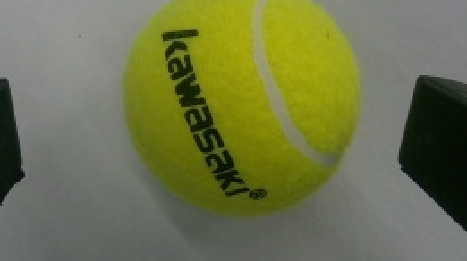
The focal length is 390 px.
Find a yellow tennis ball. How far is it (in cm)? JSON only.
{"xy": [242, 95], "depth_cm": 8.2}
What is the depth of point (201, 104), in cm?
8.5
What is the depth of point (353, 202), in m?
0.141
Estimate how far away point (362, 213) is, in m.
0.140
